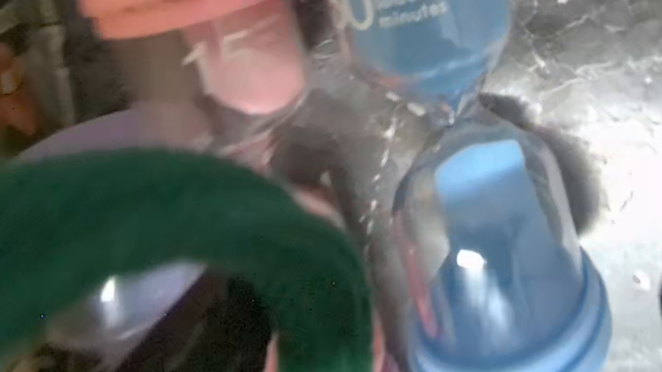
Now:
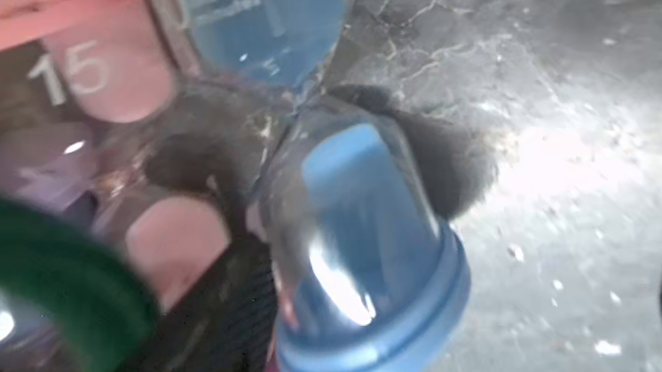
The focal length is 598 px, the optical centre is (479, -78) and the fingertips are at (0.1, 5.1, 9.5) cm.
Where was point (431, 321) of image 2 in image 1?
[578, 361]
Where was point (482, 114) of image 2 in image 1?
[623, 136]
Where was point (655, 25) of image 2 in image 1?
out of view
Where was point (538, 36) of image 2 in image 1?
out of view
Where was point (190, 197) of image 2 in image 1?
[307, 192]
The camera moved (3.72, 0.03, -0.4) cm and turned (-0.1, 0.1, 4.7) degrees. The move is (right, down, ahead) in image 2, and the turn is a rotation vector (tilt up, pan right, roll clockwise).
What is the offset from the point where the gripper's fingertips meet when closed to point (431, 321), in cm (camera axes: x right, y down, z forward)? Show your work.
Match in image 1: (578, 361)
Lens distortion: small
Corrected for the turn = (578, 361) rotated by (0.1, -0.1, -4.7) degrees = (612, 350)
Disparity in x = 612 - 431 = 181 px
Pixels from centre = 612 - 479 = 133 px
Depth = (focal length × move right - pixels from centre × move ahead) / disparity = (598 × 3.72 - 133 × (-0.4)) / 181 = (2224.56 - (-53.2)) / 181 = 2277.76 / 181 = 12.6 cm
Right of the camera ≈ -1.0 cm
Down from the camera ≈ 7.9 cm
From the fingertips = (right, down, depth) - fingertips = (-1.0, 7.9, 12.6) - (0.1, 5.1, 9.5) = (-1.1, 2.8, 3.1) cm
Is that point where the fingertips would close? no
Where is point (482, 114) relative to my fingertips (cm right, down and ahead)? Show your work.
Match in image 1: (623, 136)
Lens distortion: small
Corrected for the turn = (623, 136) rotated by (0.1, -0.1, -4.7) degrees = (639, 122)
Disparity in x = 639 - 482 = 157 px
Pixels from centre = 639 - 479 = 160 px
Depth = (focal length × move right - pixels from centre × move ahead) / disparity = (598 × 3.72 - 160 × (-0.4)) / 157 = (2224.56 - (-64)) / 157 = 2288.56 / 157 = 14.6 cm
Right of the camera ≈ 0.1 cm
Down from the camera ≈ 4.4 cm
From the fingertips = (right, down, depth) - fingertips = (0.1, 4.4, 14.6) - (0.1, 5.1, 9.5) = (0.0, -0.7, 5.1) cm
Is that point where the fingertips would close? no
